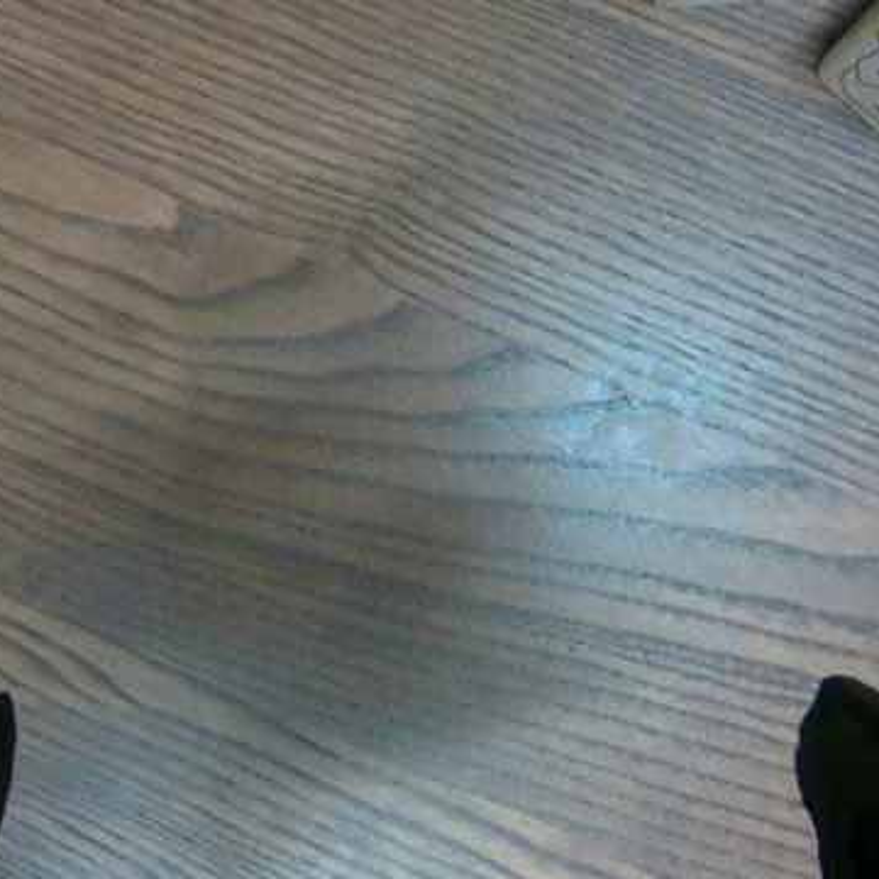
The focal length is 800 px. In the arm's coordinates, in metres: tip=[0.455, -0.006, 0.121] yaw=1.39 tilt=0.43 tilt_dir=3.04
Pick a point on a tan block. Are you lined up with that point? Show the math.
Tan block: pixel (875, 74)
Going straight down, the gripper lands at: (388, 551)
Gap right in the image ≈ 0.118 m
Gap up in the image ≈ 0.122 m
Image right, in the arm's axes = (cos(yaw), sin(yaw)) = (cos(1.39), sin(1.39)) = (0.180, 0.984)
Image up, in the arm's axes = (-sin(yaw), cos(yaw)) = (-0.984, 0.180)
Move = gap right × image right + gap up × image up = 0.118 × (0.180, 0.984) + 0.122 × (-0.984, 0.180) = (-0.099, 0.138) m
Goal = tip + move = (0.455, -0.006) + (-0.099, 0.138) = (0.356, 0.132) m
Length of the move = √((-0.099)² + 0.138²) = 0.170 m
Lined up (within 0.02 m)? 0.170 ≥ 0.02, so no
